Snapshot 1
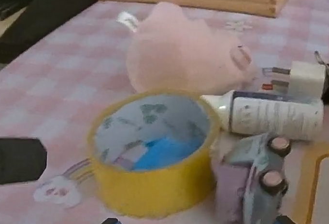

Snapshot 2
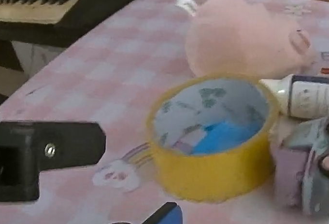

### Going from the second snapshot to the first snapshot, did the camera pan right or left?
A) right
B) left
A) right

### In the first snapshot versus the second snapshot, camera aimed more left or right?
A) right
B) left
A) right

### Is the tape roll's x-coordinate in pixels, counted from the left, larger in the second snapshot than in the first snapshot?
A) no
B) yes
B) yes

